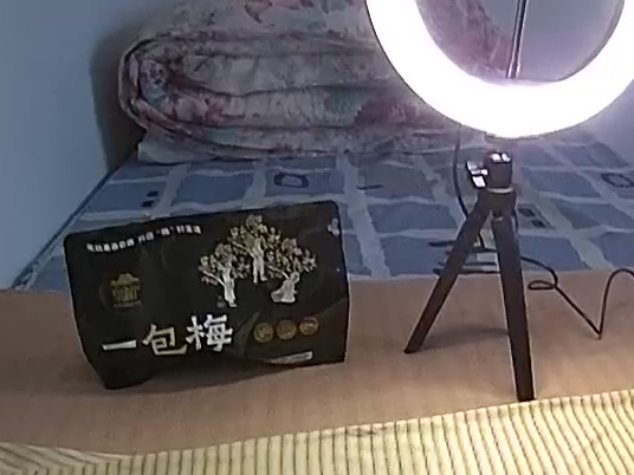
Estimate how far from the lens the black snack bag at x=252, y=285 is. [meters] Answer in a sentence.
The black snack bag at x=252, y=285 appears at a camera distance of 0.620m.
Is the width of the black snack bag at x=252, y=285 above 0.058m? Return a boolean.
true
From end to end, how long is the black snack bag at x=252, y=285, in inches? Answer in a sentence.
A ruler laid along the black snack bag at x=252, y=285 would read about 9.3in.
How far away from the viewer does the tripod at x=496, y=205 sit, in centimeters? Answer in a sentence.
Looking through the camera, the tripod at x=496, y=205 is about 57.9cm away.
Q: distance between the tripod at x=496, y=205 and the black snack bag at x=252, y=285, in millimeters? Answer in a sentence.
The segment joining the tripod at x=496, y=205 and the black snack bag at x=252, y=285 has a length of 216mm.
